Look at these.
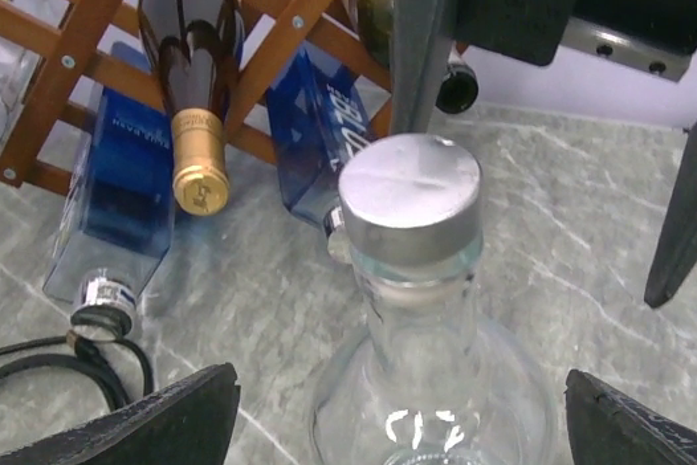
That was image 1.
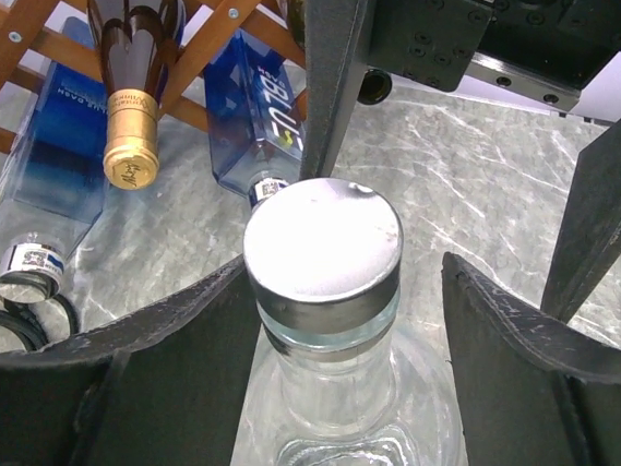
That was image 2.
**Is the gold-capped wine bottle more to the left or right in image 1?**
Left

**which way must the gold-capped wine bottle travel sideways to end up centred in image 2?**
Right

